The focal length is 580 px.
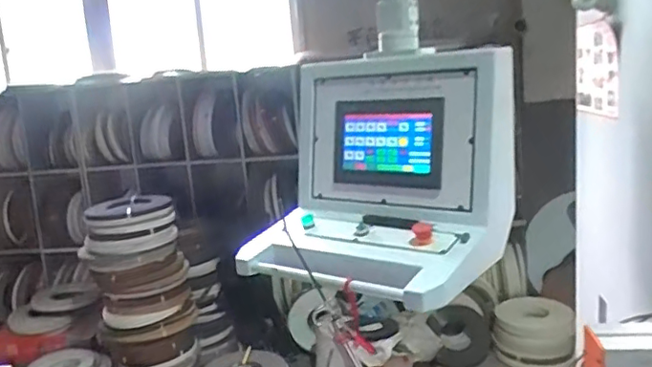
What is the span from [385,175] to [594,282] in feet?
1.80

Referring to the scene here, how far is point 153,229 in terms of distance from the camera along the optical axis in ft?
8.98

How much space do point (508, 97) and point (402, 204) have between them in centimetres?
32.1

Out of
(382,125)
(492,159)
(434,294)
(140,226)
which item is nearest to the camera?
(434,294)

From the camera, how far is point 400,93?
1318mm

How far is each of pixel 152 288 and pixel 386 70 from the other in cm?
185.0

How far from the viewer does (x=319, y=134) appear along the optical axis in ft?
4.79

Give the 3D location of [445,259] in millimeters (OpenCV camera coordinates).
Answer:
(227, 145, 1109)

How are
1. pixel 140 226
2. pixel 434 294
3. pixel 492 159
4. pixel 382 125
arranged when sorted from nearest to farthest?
pixel 434 294 < pixel 492 159 < pixel 382 125 < pixel 140 226

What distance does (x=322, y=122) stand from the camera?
58.46 inches

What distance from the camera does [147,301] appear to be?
2.71 metres

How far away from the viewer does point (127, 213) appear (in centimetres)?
260.6

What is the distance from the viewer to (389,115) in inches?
52.15

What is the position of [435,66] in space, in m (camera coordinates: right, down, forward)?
(0.238, -0.255, 1.265)

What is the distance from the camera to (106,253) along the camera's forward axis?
2.59 metres

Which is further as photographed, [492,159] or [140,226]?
[140,226]

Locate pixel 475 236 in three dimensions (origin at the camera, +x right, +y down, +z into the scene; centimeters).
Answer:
(29.6, 10.5, 115.0)

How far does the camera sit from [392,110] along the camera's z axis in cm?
132.6

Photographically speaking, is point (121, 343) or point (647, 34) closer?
point (647, 34)

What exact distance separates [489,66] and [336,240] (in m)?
0.48

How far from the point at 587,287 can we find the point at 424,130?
1.817 feet

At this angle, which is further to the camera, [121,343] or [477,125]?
[121,343]

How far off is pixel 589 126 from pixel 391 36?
50.0 centimetres
